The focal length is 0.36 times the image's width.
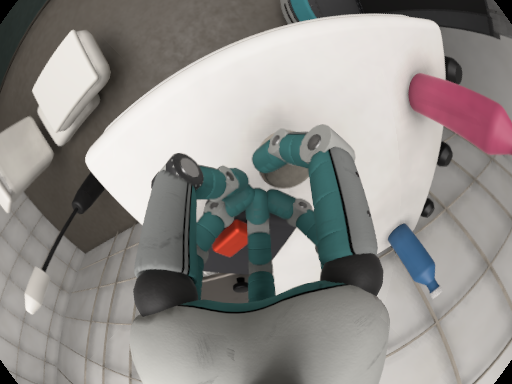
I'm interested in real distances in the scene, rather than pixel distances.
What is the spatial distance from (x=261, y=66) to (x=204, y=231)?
0.152m

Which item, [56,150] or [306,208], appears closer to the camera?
[306,208]

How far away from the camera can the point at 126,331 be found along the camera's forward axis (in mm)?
619

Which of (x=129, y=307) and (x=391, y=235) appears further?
(x=129, y=307)

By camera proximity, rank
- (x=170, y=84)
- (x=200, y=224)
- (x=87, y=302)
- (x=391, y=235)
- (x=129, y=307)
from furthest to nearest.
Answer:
(x=87, y=302) → (x=129, y=307) → (x=391, y=235) → (x=170, y=84) → (x=200, y=224)

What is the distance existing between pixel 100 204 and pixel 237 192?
170.5 cm

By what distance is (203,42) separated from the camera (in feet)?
2.368

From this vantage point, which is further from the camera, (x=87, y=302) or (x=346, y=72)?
(x=87, y=302)

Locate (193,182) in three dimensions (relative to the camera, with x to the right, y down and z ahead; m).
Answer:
(-0.025, -0.004, 0.071)

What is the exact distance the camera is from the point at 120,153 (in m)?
0.169

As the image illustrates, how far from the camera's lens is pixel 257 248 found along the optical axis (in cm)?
13.0

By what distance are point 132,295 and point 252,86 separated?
120.9 cm

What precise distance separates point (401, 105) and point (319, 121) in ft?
0.470

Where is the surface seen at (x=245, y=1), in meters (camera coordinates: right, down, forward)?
(-0.056, -1.010, 0.601)

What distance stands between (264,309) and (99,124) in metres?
1.376

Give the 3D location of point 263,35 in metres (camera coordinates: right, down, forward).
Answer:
(0.007, -0.152, 0.134)

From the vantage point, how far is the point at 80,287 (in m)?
1.071

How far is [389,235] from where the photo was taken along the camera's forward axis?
0.397 m

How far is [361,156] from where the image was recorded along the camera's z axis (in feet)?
0.750

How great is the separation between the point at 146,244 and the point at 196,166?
43 mm

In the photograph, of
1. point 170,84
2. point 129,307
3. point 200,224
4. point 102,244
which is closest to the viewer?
point 200,224

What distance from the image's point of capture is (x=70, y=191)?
3.403 ft

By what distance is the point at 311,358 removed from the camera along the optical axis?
0.022 metres
